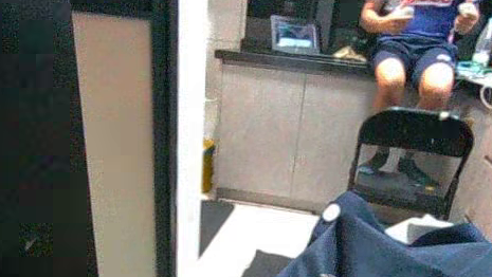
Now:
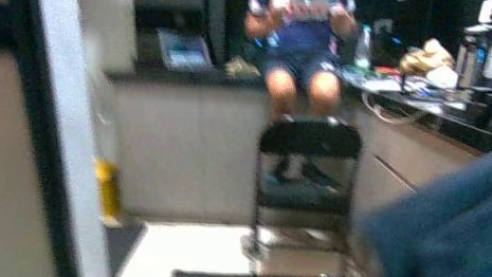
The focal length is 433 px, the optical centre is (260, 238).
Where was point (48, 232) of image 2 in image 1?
[155, 194]
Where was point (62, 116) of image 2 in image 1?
[182, 85]
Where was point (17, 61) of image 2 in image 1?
[151, 29]
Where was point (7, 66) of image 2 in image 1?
[142, 32]
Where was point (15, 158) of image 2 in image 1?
[137, 119]
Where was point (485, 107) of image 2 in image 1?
out of view
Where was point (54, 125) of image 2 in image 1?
[174, 92]
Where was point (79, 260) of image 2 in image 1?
[179, 225]
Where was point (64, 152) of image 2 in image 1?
[179, 119]
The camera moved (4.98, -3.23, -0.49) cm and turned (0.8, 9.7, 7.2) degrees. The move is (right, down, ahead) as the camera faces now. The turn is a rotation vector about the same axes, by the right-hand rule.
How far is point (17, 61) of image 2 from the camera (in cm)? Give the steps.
Same point in image 1: (151, 29)
Lens distortion: small
With the camera's turn undone = (151, 29) rotated by (-0.8, -9.7, -7.2) degrees = (43, 44)
Parallax in x = 43 − 17 = 26 px
Pixels from centre = 43 − 260 = -217 px
Depth = (focal length × move right − pixels from centre × move ahead) / parallax = (433 × 4.98 − (-217) × (-0.49)) / 26 = (2156.34 − 106.33) / 26 = 2050.01 / 26 = 78.8 cm
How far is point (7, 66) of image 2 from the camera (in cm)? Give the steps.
Same point in image 1: (142, 32)
Lens distortion: small
With the camera's turn undone = (142, 32) rotated by (-0.8, -9.7, -7.2) degrees = (33, 48)
Parallax in x = 33 − 7 = 26 px
Pixels from centre = 33 − 260 = -227 px
Depth = (focal length × move right − pixels from centre × move ahead) / parallax = (433 × 4.98 − (-227) × (-0.49)) / 26 = (2156.34 − 111.23) / 26 = 2045.11 / 26 = 78.7 cm
